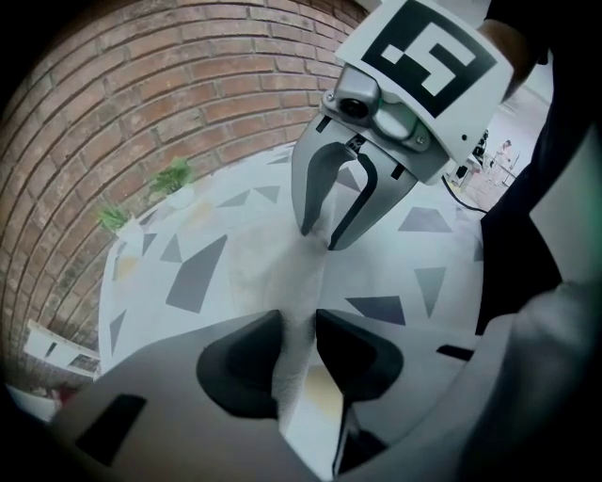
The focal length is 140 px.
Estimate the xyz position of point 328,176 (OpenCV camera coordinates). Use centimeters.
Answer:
(3.3, -7.2, 14.6)

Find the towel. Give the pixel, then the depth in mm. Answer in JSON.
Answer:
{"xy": [280, 275], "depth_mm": 151}

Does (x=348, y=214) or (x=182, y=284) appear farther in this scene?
(x=182, y=284)

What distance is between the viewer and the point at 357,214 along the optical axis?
0.113m

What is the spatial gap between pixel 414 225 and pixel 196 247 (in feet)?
1.093

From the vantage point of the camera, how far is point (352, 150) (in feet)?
0.330

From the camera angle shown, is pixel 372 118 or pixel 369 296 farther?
pixel 369 296

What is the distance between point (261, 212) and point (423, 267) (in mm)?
241

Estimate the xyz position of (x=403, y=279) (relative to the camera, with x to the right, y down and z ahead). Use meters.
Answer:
(0.119, 0.042, 0.135)

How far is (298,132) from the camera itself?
1.468ft

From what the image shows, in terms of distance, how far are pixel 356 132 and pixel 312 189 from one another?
0.203 feet

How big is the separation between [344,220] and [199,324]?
179mm

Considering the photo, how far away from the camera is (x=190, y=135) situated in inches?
9.90

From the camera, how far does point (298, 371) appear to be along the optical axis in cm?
9.7

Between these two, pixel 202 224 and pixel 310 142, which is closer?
pixel 310 142

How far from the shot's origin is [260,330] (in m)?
0.074

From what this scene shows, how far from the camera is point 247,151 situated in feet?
1.250

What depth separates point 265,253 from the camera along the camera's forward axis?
0.559 ft
